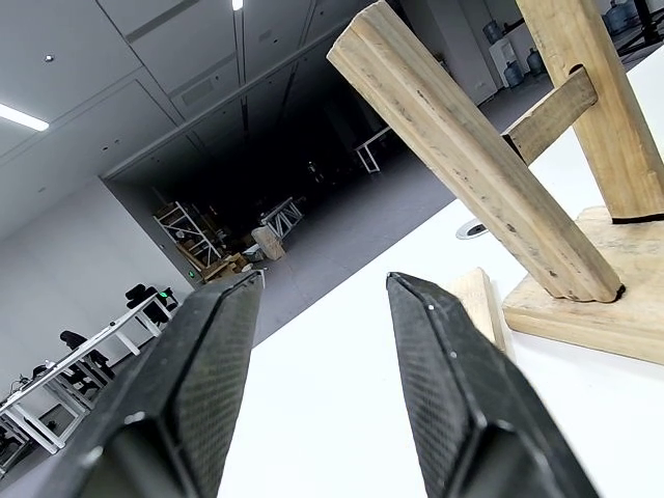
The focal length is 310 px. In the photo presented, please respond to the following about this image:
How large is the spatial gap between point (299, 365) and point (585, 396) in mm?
282

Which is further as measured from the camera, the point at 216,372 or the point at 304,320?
the point at 304,320

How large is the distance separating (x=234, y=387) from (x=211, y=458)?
1.6 cm

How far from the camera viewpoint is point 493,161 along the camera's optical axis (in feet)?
0.55

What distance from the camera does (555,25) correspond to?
217mm

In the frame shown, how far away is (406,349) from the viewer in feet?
0.26

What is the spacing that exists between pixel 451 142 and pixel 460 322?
135 millimetres

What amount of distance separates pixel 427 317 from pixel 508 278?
0.28 m

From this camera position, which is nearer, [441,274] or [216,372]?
[216,372]

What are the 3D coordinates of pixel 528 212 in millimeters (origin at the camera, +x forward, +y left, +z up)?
(177, -111, 30)

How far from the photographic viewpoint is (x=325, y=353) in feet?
1.24

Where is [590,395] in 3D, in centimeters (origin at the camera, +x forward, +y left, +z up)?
(17.9, -14.7, -7.4)

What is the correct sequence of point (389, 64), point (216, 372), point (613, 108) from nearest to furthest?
point (216, 372), point (389, 64), point (613, 108)

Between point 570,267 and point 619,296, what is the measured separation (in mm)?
36

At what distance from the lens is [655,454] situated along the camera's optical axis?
0.460ft

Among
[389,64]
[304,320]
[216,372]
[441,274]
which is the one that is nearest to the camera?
[216,372]

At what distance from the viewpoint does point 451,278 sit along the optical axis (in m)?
0.36

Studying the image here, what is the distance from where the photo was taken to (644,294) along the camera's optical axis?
0.18 meters

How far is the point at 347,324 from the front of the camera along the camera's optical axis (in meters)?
0.41

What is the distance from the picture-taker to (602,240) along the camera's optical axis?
237 mm

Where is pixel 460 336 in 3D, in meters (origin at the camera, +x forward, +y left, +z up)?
(0.062, -0.025, -0.014)

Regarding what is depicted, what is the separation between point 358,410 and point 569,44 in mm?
316

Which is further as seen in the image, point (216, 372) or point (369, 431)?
point (369, 431)
